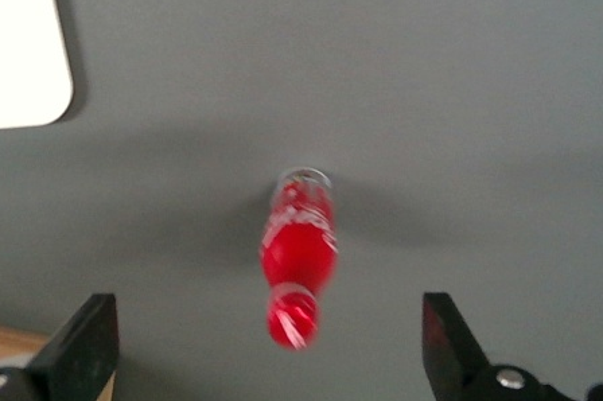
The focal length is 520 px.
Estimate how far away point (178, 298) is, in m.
0.48
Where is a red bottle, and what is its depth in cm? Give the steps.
Location: (298, 245)
Edge pixels: (261, 259), (335, 259)
Apparent size = 335 - 261 = 74 px
Real size ≈ 4.6 cm
Distance = focal length · real size / apparent size = 520 · 4.6 / 74 = 32.3 cm
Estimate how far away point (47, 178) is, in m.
0.45
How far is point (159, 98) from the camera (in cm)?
42.5
